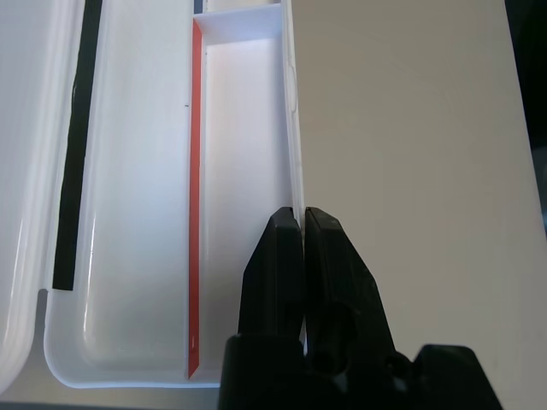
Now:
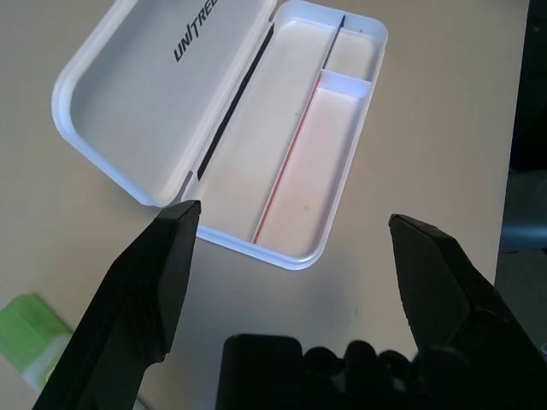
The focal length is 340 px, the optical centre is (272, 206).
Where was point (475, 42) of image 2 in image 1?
[457, 38]
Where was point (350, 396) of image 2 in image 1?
on the gripper
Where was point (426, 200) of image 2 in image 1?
[458, 258]
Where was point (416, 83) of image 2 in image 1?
[404, 103]
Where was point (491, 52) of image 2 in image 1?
[479, 46]
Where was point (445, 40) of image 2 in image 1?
[422, 42]
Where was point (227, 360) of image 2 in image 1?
on the gripper
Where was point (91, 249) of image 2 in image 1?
out of view
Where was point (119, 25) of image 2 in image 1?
out of view
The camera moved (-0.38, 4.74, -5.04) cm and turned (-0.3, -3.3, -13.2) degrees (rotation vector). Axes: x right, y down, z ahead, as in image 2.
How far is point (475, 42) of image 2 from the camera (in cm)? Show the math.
Same point in image 1: (457, 38)
Lens distortion: small
With the camera's turn undone = (457, 38) rotated by (0.3, 3.3, 13.2) degrees = (519, 80)
Shift in x = 519 - 475 = 44 px
Pixels from centre = 519 - 272 = 247 px
Depth = (focal length * move right - pixels from centre * move ahead) / shift = (340 * (-0.38) - 247 * (-5.04)) / 44 = (-129.2 - (-1244.88)) / 44 = 1115.68 / 44 = 25.4 cm
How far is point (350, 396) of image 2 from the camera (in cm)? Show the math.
Same point in image 1: it moves with the camera, so can't triangulate
Depth by eye ~ 5.7 cm
